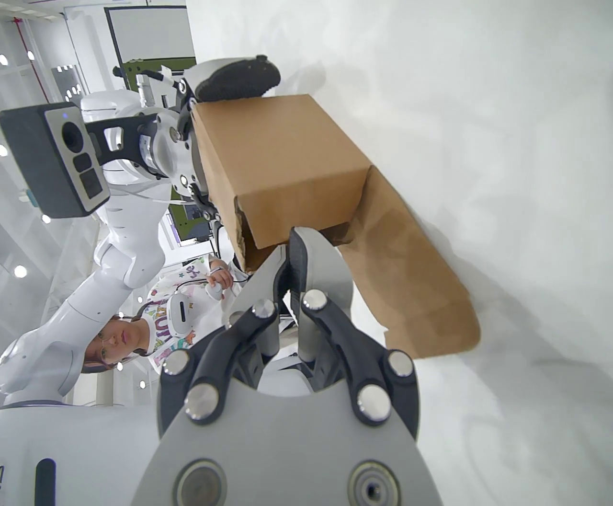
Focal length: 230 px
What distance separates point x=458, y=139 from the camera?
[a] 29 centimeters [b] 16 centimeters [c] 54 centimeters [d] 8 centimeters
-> [d] 8 centimeters
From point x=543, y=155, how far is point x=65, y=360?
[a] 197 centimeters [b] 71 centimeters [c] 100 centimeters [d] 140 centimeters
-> [b] 71 centimeters
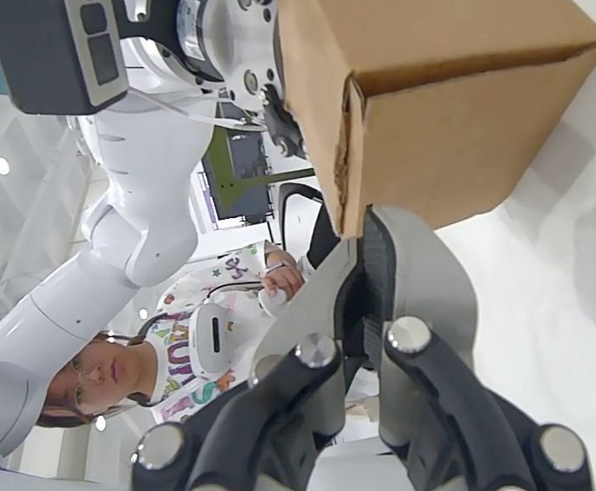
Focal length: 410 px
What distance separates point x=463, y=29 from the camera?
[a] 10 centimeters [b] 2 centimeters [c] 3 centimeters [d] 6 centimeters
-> [a] 10 centimeters
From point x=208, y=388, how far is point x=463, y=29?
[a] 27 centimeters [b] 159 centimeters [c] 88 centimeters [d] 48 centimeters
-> [c] 88 centimeters
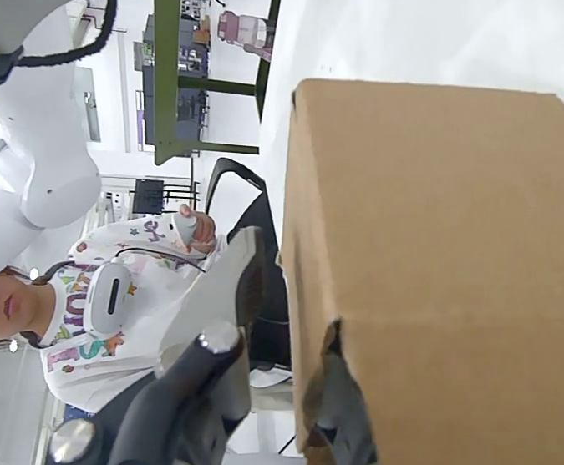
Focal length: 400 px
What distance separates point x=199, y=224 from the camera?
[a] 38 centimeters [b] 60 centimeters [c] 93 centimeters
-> [c] 93 centimeters
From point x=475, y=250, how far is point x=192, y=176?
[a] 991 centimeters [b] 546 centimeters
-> [b] 546 centimeters
